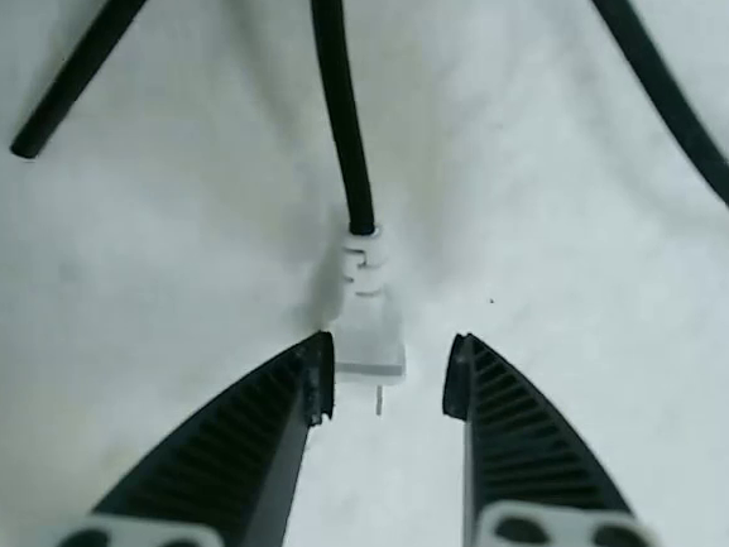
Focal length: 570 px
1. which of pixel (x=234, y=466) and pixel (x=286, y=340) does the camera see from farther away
Pixel (x=286, y=340)
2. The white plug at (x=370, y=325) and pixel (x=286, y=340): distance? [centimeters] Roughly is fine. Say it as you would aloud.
Two centimetres
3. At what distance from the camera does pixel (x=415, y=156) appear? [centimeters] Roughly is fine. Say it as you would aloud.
Twelve centimetres
